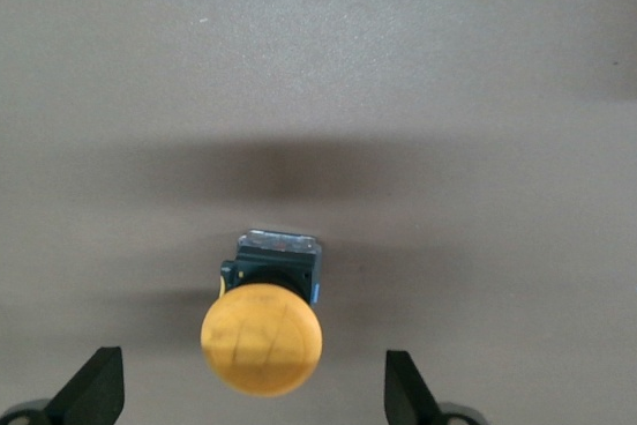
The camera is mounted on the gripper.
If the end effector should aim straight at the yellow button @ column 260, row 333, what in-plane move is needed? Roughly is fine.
0 centimeters right / 2 centimeters up
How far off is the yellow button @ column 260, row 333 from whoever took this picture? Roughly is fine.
14 centimeters
